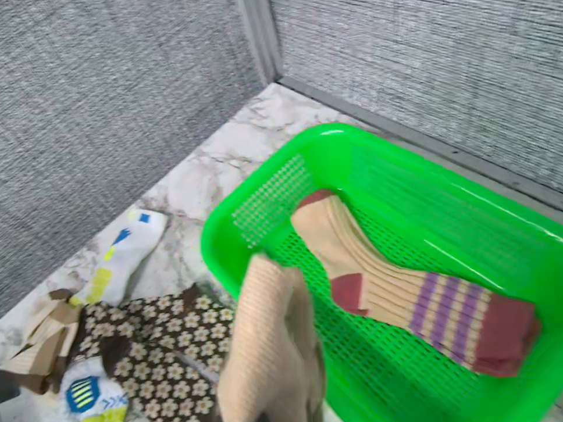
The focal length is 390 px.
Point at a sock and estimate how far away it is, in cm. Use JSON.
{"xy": [142, 231], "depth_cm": 68.7}
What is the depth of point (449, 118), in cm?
57.4
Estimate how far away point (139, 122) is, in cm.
74.9
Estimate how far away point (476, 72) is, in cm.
50.5
